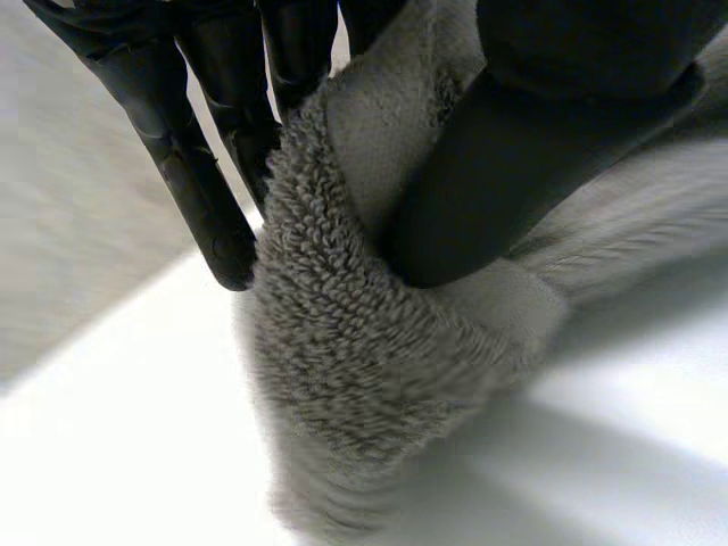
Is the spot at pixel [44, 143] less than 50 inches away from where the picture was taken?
Yes

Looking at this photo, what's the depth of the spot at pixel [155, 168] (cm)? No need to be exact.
About 64 centimeters

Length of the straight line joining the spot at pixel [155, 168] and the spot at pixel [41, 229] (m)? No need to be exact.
About 0.17 meters

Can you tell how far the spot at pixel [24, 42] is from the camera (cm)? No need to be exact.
About 55 centimeters

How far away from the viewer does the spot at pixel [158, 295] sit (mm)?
About 583 millimeters

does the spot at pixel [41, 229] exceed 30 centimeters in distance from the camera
Yes

